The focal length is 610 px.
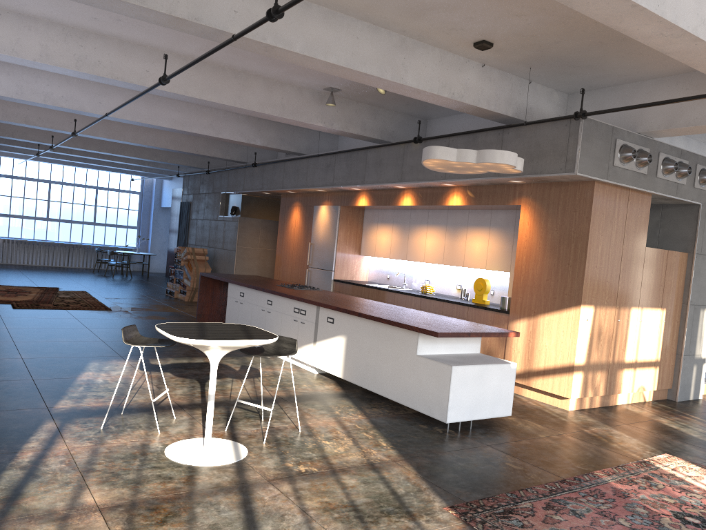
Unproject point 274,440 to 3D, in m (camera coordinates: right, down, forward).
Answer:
(-0.88, 1.37, 5.15)

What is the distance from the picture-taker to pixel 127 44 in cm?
762

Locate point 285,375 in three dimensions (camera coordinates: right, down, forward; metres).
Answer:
(-1.17, 1.22, 7.66)

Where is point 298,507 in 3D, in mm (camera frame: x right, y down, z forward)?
(-510, 1461, 3895)

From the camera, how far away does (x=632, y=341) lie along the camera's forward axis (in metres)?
7.79

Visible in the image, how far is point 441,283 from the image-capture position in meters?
10.3

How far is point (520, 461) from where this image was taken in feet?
17.1

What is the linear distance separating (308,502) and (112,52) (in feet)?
20.3

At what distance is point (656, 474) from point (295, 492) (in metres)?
3.10

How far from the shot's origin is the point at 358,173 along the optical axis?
10220mm

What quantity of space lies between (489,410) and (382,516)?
249cm

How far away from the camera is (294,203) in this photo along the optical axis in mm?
13069

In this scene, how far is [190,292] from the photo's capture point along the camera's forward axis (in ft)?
48.5

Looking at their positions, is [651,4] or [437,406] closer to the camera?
[651,4]

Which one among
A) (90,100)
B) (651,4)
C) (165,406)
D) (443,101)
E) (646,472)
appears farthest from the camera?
(90,100)

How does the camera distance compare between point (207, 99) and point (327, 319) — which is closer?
point (327, 319)

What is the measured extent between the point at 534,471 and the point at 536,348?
9.13 feet

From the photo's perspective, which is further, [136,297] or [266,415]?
[136,297]

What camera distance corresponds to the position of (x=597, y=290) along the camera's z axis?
23.8 ft

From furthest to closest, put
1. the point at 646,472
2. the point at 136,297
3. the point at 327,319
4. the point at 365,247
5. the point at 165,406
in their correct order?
1. the point at 136,297
2. the point at 365,247
3. the point at 327,319
4. the point at 165,406
5. the point at 646,472

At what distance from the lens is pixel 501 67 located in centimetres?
725

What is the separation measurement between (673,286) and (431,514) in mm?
5758

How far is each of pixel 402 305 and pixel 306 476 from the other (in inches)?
220
